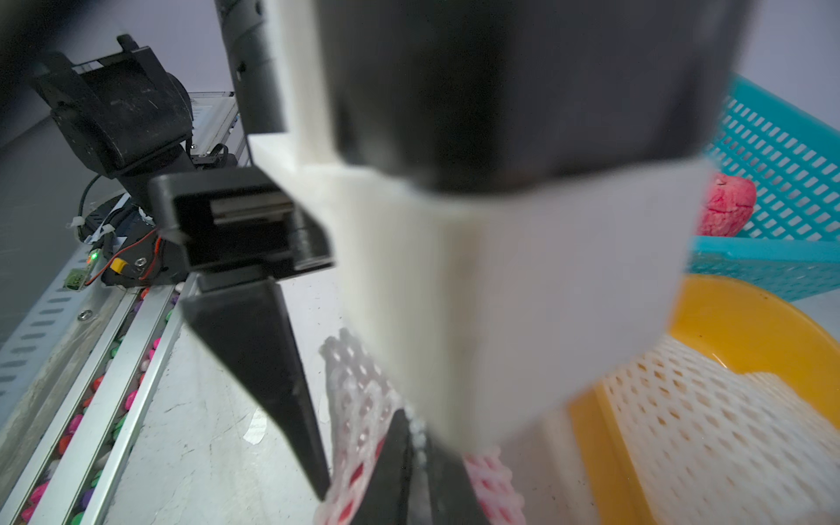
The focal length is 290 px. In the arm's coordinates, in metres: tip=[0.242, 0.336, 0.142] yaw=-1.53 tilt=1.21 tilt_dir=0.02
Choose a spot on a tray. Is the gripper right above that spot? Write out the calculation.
Tray: at (750, 318)
Where the gripper would land: (402, 486)
Gap right in the picture ~ 0.246 m
Gap up in the picture ~ 0.088 m
Picture right, in the arm's axes = (cos(yaw), sin(yaw)) = (cos(-1.53), sin(-1.53)) = (0.041, -0.999)
Picture up, in the arm's axes = (-sin(yaw), cos(yaw)) = (0.999, 0.041)
Move = gap right * picture right + gap up * picture up = 0.246 * (0.041, -0.999) + 0.088 * (0.999, 0.041) = (0.098, -0.242) m
Target = tip + move = (0.242, 0.336) + (0.098, -0.242) = (0.340, 0.094) m
Distance to move = sqrt(0.098**2 + (-0.242)**2) = 0.261 m
Lined up (within 0.02 m)? 0.261 >= 0.02, so no
